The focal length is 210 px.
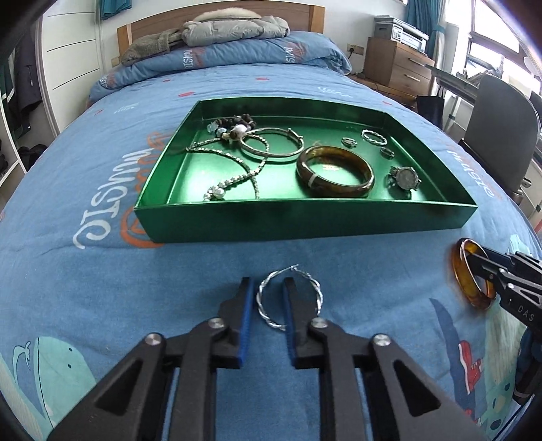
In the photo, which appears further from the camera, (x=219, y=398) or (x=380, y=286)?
(x=380, y=286)

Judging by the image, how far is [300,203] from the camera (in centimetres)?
11.4

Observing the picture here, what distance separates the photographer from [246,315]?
0.084m

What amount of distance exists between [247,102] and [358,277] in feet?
0.849

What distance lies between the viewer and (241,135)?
208 millimetres

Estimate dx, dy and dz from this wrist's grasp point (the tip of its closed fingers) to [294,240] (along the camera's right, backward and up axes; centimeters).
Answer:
(1.8, -0.7, 2.7)

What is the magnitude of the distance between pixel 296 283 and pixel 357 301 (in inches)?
1.53

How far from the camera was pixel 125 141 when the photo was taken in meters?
0.242

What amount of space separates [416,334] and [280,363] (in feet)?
0.285

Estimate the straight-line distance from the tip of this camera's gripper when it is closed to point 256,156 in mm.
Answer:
127

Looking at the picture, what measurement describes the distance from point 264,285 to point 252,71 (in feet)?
2.667

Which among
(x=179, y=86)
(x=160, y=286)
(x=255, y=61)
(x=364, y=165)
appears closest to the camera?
(x=160, y=286)

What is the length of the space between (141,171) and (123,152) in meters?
0.082

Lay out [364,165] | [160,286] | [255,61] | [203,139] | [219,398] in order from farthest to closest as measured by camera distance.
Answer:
1. [255,61]
2. [203,139]
3. [364,165]
4. [160,286]
5. [219,398]

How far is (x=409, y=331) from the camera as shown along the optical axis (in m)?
0.096

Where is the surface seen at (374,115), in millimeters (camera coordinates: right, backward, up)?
(172, -268, 182)

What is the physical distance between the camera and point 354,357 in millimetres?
60

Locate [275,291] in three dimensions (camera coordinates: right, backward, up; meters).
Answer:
(0.004, -0.116, -0.036)

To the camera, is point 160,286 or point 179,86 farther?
point 179,86

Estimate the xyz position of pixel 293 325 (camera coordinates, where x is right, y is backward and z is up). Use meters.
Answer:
(0.010, -0.077, -0.039)

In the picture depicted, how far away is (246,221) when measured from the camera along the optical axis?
122 mm

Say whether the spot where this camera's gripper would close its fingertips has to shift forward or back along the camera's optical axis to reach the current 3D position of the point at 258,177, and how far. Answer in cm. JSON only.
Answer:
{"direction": "forward", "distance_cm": 4.6}

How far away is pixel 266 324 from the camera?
0.342 ft

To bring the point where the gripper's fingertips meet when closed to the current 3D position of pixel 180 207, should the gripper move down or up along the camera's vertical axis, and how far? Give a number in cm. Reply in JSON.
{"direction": "up", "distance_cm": 4.6}

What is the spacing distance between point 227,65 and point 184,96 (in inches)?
25.37

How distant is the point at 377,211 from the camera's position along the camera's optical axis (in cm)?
12.4

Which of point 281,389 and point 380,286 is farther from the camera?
point 380,286
